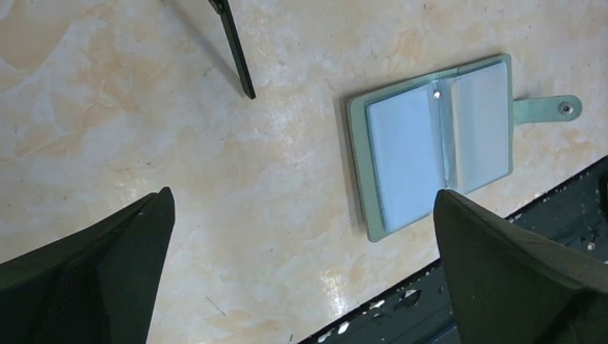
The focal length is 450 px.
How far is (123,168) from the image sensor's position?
24.2 centimetres

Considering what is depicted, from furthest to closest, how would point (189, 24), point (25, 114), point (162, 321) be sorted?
point (162, 321)
point (189, 24)
point (25, 114)

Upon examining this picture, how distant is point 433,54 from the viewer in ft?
1.056

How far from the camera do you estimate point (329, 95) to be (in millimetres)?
290

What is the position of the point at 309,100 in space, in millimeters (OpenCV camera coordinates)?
(3, -46, 284)

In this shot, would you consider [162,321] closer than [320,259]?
Yes

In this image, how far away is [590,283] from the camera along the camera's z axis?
75 millimetres

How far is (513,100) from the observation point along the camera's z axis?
0.373 metres

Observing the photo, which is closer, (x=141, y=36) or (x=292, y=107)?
(x=141, y=36)

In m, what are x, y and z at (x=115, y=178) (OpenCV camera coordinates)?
(-0.101, 0.003, 0.241)

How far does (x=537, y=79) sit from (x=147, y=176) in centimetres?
32.7

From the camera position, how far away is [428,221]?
14.08 inches

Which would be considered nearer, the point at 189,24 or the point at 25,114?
the point at 25,114

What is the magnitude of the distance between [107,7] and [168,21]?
0.031 metres

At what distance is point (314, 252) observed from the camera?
1.031 ft

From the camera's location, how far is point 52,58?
0.214 metres

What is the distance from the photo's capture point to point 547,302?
0.266 ft

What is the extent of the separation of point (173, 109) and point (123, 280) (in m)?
0.152

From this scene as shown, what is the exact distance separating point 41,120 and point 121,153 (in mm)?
41

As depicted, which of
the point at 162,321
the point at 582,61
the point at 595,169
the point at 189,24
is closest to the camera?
the point at 189,24

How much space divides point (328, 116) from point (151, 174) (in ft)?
0.382

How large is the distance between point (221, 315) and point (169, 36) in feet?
0.573

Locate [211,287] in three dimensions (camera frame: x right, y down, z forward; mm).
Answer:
(-58, 72, 285)
